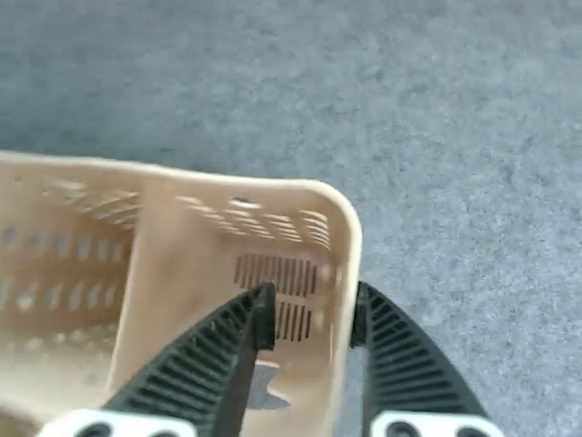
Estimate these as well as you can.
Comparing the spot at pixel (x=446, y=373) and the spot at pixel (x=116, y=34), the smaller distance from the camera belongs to the spot at pixel (x=446, y=373).
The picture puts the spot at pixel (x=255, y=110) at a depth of 306 mm.
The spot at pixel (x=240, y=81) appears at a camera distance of 311 mm.
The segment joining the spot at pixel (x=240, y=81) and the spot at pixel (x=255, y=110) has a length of 27 mm.
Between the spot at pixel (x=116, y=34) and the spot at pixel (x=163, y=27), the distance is 37 mm.
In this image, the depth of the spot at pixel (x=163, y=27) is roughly 322 mm.
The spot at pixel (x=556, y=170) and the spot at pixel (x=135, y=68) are 319 mm apart.
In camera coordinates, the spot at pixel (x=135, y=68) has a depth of 315 mm.
